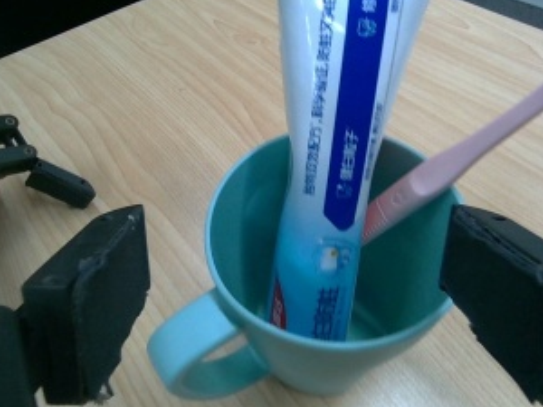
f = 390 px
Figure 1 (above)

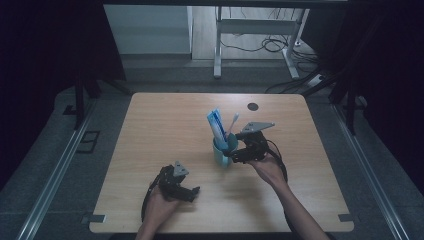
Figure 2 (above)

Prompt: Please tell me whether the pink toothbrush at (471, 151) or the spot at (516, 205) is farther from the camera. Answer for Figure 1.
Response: the spot at (516, 205)

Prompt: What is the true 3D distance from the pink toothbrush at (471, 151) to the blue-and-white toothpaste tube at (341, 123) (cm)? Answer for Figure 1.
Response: 4.3 cm

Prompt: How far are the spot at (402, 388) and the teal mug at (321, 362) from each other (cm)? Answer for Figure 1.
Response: 9.4 cm

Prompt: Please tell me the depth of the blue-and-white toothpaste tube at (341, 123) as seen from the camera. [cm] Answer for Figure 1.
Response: 11.6 cm

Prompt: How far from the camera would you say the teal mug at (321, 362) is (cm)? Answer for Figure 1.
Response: 12.0 cm

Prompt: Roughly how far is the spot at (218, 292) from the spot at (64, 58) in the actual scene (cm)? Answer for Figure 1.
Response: 36.7 cm

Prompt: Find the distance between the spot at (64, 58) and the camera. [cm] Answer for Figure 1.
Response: 38.4 cm

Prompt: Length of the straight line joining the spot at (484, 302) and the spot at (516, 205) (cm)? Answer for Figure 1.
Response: 20.1 cm

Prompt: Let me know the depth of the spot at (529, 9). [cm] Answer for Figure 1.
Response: 134.7 cm

